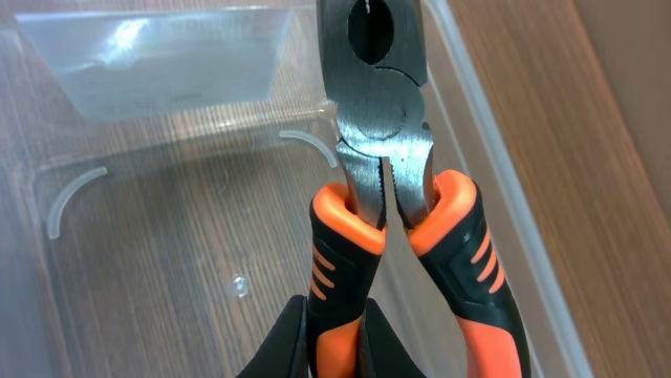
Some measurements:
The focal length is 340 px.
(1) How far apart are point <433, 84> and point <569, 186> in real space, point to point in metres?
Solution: 0.143
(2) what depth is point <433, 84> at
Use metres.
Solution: 0.248
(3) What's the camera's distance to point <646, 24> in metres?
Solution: 0.296
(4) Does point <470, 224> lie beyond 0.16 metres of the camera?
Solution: no
